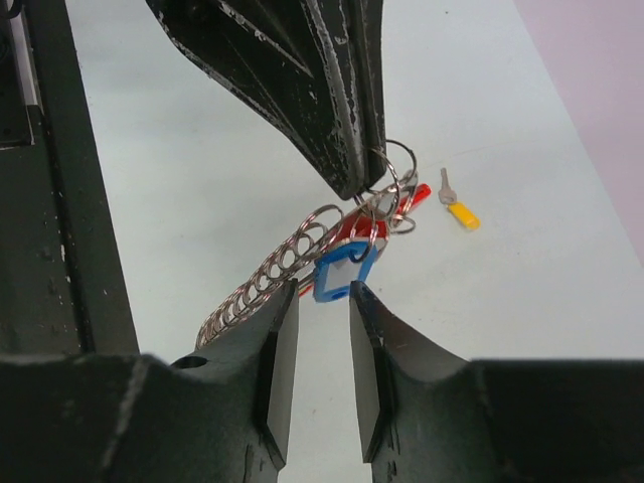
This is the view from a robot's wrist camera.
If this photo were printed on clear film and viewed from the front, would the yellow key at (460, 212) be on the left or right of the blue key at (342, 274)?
right
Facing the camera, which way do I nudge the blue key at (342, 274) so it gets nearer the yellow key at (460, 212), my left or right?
left
